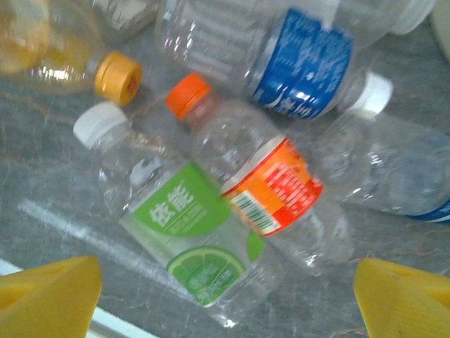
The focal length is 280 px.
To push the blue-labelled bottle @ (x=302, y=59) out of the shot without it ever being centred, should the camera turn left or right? left
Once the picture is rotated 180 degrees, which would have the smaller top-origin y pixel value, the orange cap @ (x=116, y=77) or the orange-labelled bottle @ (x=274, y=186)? the orange-labelled bottle
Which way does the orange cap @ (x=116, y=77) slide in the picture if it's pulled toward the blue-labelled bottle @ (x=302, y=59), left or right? right
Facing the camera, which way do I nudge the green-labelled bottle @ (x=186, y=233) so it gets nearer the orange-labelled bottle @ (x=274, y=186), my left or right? left
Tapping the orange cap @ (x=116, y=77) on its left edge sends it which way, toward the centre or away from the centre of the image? toward the centre
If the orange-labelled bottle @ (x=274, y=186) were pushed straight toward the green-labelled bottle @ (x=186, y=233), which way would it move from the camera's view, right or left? left
